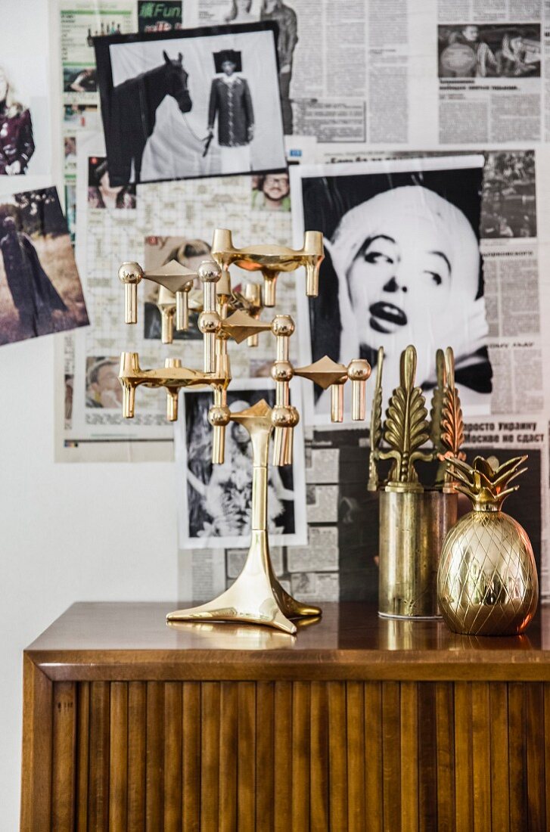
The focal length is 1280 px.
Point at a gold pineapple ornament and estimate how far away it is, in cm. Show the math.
Position in the image: (488, 556)
Opposite edges: (486, 459), (488, 634)
Span in pixels = √((488 - 486)² + (634 - 459)²) = 175 px
True span ≈ 16.0 cm
Distance = focal length × true span / span in pixels = 1280 × 16.0 / 175 = 117.0 cm
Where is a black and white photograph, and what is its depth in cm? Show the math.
Position in the image: (395, 268)
Opposite edges: (370, 163), (425, 388)
Span in pixels = √((425 - 370)² + (388 - 163)²) = 232 px
True span ≈ 25.2 cm
Distance = focal length × true span / span in pixels = 1280 × 25.2 / 232 = 139.0 cm
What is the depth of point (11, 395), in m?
1.39
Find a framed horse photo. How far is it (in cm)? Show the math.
Position in the image: (191, 103)
Opposite edges: (102, 110), (278, 97)
Span in pixels = √((278 - 102)² + (110 - 97)²) = 176 px
True span ≈ 19.4 cm
Distance = focal length × true span / span in pixels = 1280 × 19.4 / 176 = 141.1 cm
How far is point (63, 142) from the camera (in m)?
1.40
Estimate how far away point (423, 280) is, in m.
1.39
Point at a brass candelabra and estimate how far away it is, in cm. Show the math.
Position in the image: (256, 418)
Opposite edges: (222, 229), (268, 625)
Span in pixels = √((268 - 222)² + (625 - 229)²) = 399 px
True span ≈ 37.9 cm
Distance = focal length × true span / span in pixels = 1280 × 37.9 / 399 = 121.6 cm
